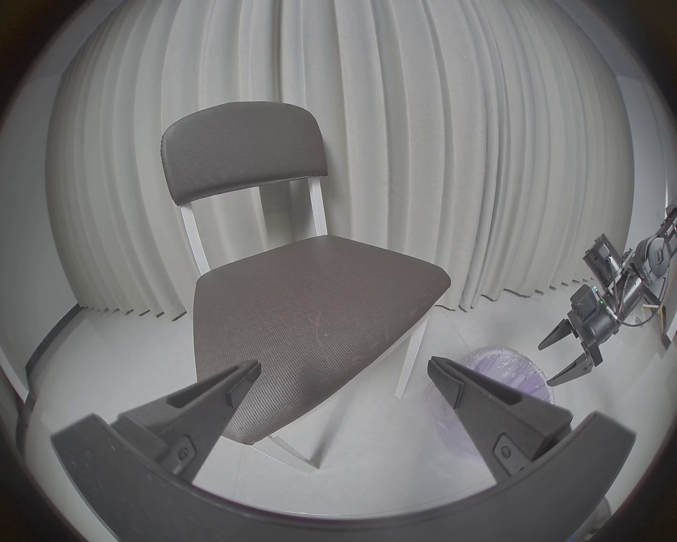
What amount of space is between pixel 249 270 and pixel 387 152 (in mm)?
505

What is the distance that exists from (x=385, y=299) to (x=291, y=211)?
0.529 m

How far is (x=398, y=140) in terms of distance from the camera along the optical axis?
503 mm

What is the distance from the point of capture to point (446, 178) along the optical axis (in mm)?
533

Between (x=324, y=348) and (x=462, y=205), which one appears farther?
(x=462, y=205)

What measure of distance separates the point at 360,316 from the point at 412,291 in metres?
0.086

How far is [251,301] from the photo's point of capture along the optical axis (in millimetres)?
249

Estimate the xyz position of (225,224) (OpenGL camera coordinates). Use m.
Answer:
(-0.420, 0.174, -0.603)

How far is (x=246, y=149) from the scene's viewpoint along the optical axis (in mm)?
323

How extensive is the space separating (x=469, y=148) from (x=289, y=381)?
814 millimetres

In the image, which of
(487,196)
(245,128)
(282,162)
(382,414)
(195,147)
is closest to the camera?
(195,147)

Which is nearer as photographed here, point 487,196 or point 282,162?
point 282,162

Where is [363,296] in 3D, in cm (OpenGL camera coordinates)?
(3.4, -3.4, -24.3)

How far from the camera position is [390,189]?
1.794ft

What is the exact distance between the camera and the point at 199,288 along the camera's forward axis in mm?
296

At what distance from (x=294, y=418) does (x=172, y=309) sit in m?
1.122

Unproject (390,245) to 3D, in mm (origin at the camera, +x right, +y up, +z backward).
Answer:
(192, 94, -646)

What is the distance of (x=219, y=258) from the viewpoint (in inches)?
26.61

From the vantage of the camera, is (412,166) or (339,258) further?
(412,166)

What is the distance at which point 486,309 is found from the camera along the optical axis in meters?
0.775

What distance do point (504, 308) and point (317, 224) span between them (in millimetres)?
1036

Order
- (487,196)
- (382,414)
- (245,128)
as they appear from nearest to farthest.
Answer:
(245,128), (382,414), (487,196)

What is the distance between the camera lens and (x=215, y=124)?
264mm
